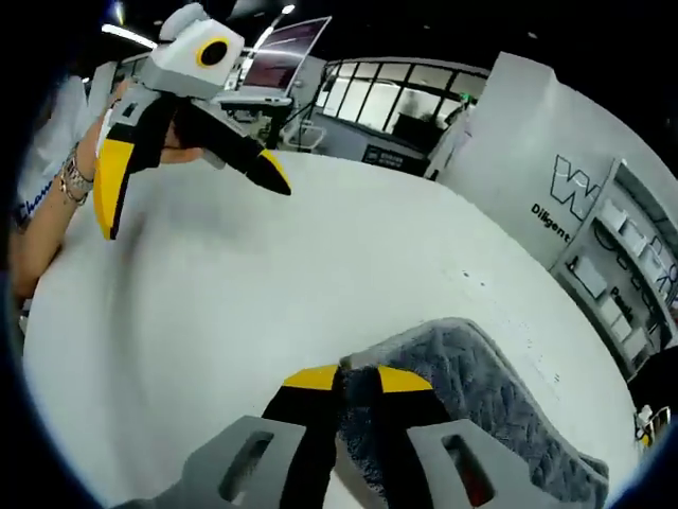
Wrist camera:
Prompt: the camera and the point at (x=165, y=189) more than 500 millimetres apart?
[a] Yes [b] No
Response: [b] No

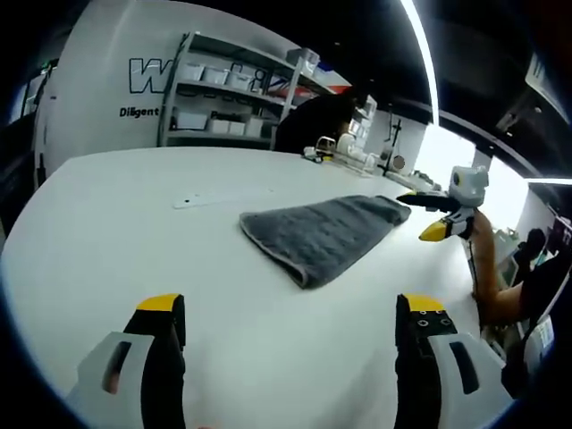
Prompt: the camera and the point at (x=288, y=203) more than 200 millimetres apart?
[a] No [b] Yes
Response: [b] Yes

